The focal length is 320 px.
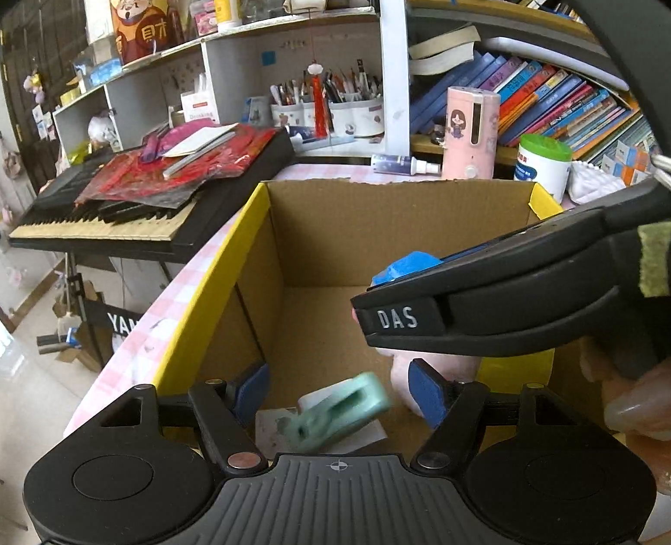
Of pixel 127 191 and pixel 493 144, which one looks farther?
pixel 127 191

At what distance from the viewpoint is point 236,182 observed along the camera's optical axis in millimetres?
478

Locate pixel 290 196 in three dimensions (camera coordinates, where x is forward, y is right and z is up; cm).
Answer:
(26.1, -3.7, 6.3)

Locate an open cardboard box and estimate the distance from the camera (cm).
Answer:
(252, 232), 22.5 cm

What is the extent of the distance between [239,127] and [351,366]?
56.0cm

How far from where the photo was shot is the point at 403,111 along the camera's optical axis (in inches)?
19.49

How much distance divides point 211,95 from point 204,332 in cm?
68.2

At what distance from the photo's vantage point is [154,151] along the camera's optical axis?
56.3 cm

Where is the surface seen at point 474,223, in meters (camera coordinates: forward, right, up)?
(0.259, 0.119, 0.043)

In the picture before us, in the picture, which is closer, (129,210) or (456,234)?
(456,234)

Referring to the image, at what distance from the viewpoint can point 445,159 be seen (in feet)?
1.558

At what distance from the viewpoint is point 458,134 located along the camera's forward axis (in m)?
0.423

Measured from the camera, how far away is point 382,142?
669 millimetres

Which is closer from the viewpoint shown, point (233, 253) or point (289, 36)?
point (233, 253)

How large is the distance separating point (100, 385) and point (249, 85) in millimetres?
769

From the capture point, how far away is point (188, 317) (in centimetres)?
14.1

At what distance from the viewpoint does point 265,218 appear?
26.0 cm

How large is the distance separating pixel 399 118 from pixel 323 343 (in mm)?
419
